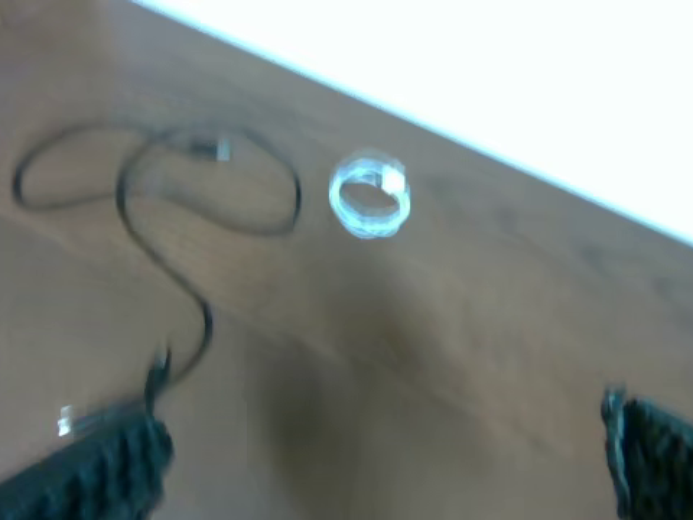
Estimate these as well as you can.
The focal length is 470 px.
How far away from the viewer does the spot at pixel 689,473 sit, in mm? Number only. 69
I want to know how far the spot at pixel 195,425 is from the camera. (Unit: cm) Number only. 33.8
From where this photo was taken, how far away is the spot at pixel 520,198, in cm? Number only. 55.9
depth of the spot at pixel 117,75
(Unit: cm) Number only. 53.7
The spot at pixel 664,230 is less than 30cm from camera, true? no
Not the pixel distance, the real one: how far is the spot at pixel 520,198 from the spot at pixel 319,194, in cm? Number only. 24.9
